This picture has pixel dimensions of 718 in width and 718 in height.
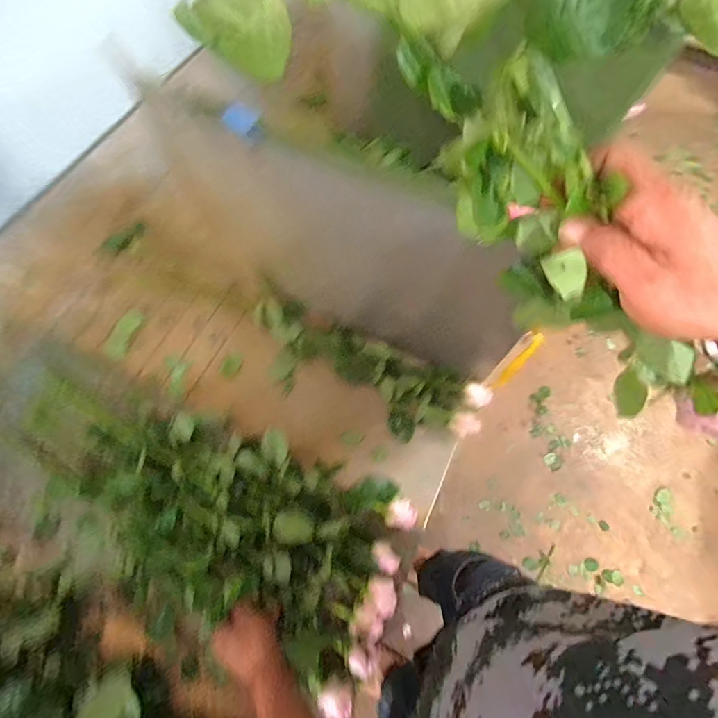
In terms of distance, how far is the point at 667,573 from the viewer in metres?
1.191

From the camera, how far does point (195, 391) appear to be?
69.0 cm

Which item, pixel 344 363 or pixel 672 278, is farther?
pixel 344 363

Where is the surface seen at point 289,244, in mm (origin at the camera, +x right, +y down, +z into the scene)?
(-118, -196, 699)

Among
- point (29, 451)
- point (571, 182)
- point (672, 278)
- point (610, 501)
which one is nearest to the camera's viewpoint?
point (672, 278)

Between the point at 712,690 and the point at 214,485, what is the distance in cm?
56.3

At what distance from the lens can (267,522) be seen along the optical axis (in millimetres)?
568

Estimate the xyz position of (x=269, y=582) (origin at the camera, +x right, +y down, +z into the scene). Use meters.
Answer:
(-0.124, 0.309, 0.548)

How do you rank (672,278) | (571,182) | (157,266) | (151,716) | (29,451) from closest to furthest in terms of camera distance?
(672,278) < (571,182) < (151,716) < (29,451) < (157,266)

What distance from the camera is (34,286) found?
0.749 metres

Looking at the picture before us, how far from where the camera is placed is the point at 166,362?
0.708 m

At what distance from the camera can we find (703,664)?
0.665 ft

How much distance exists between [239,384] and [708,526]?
151.3 centimetres

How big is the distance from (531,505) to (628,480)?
1.122 ft

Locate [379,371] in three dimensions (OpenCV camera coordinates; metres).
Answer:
(0.036, 0.023, 0.695)

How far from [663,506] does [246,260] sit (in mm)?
1489

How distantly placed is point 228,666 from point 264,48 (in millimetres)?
607

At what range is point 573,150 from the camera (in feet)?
0.732

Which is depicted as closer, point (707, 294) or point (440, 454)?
point (707, 294)

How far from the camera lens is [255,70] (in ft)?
0.598

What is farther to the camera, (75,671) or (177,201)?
(177,201)

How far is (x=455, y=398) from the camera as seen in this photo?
67.6cm

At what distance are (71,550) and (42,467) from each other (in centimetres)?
14.1
